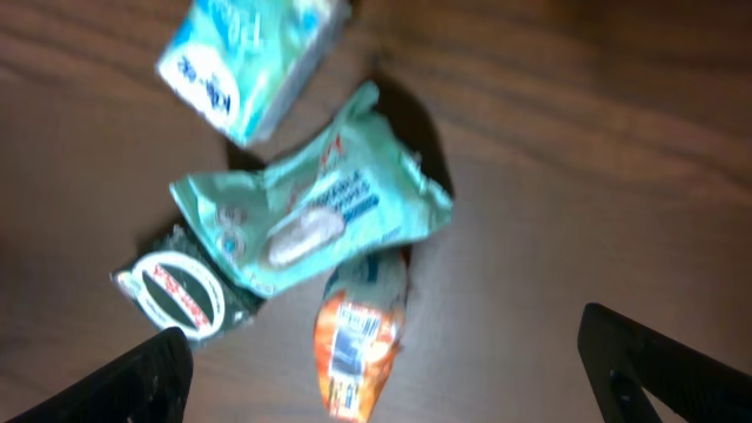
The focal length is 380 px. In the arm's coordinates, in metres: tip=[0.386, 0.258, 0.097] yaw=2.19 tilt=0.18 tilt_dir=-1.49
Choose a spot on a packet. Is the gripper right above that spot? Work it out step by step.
Packet: at (343, 201)
Going straight down, the gripper lands at: (400, 233)
Gap right in the picture ≈ -0.022 m
Gap up in the picture ≈ 0.016 m
Picture right, in the arm's axes = (cos(yaw), sin(yaw)) = (cos(2.19), sin(2.19)) = (-0.580, 0.814)
Picture up, in the arm's axes = (-sin(yaw), cos(yaw)) = (-0.814, -0.580)
Move = gap right × picture right + gap up × picture up = -0.022 × (-0.580, 0.814) + 0.016 × (-0.814, -0.580) = (0.000, -0.027) m
Target = tip + move = (0.386, 0.258) + (0.000, -0.027) = (0.386, 0.231) m
Length of the move = √(0.000² + (-0.027)²) = 0.027 m
Lined up (within 0.02 m)? 0.027 ≥ 0.02, so no
